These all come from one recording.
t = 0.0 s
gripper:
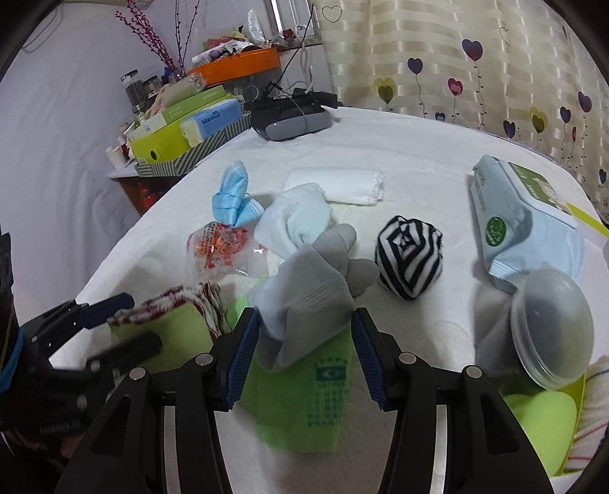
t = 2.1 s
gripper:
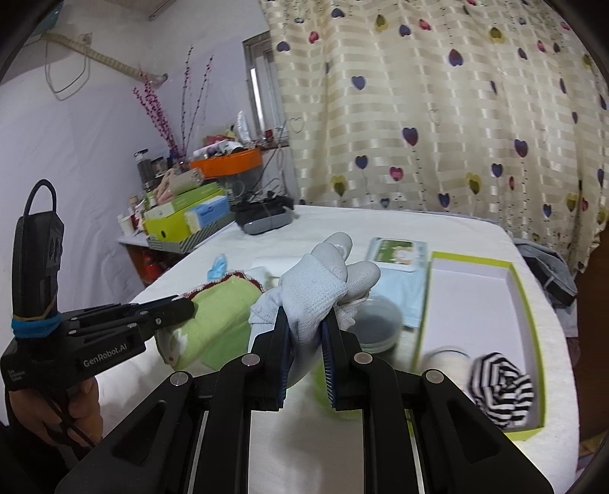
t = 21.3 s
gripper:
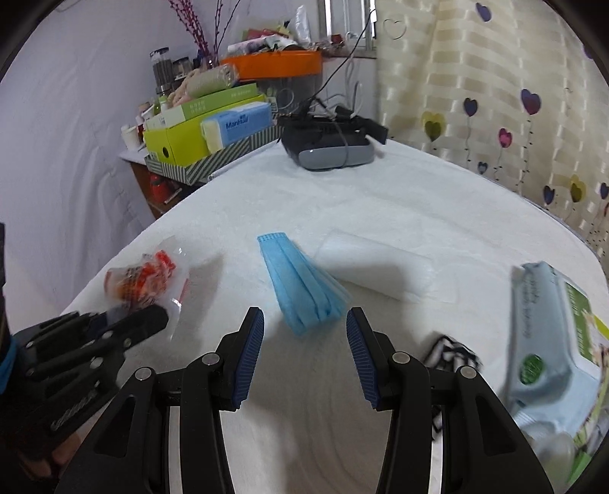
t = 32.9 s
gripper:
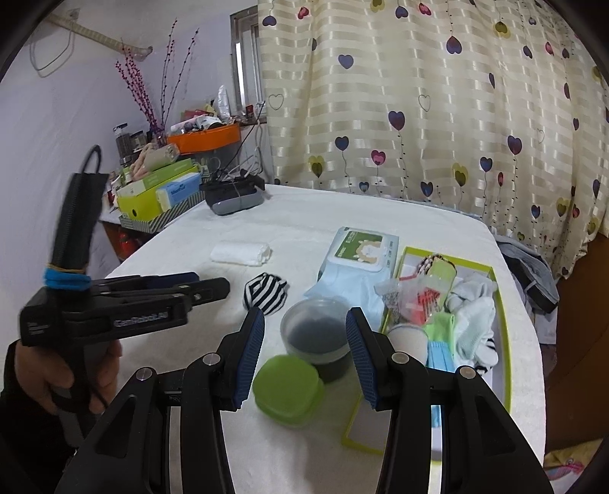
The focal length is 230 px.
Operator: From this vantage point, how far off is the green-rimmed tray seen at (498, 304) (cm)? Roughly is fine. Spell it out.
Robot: Twenty-two centimetres.
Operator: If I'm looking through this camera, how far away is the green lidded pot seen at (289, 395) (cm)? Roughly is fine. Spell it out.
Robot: Fifteen centimetres.
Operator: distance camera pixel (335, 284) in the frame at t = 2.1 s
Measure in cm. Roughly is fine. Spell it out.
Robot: Eleven centimetres.
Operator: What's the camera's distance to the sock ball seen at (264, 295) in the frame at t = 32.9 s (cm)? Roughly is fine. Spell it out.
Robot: Twenty-eight centimetres.
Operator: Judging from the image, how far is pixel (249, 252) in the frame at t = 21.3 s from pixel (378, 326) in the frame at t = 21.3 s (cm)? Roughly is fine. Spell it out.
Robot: Fourteen centimetres.
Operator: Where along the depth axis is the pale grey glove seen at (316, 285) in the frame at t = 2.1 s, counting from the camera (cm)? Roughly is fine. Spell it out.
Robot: Eleven centimetres.
